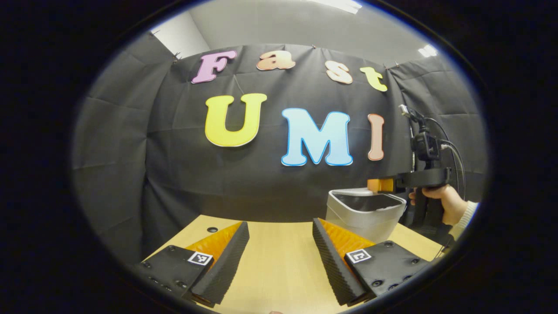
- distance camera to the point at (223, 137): 0.695 meters
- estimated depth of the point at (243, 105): 0.714 meters
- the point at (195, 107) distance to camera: 0.690 meters
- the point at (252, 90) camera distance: 0.716 meters
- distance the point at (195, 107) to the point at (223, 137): 0.316 meters
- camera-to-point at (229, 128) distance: 0.707 meters
